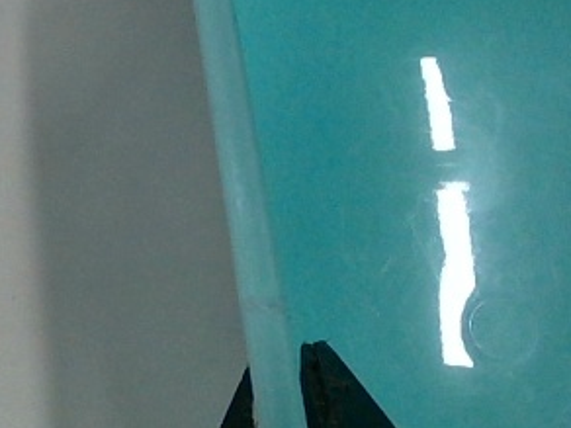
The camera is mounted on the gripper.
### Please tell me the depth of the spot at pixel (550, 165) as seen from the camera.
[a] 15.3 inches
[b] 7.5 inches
b

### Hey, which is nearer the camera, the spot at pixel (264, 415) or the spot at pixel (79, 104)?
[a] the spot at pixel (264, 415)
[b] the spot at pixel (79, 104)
a

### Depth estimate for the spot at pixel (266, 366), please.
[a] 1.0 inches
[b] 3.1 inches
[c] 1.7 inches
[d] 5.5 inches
b

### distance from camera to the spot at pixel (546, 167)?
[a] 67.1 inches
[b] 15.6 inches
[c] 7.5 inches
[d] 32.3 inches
c

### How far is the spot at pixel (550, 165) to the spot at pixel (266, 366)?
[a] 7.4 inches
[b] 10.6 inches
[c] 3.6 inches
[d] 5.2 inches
d

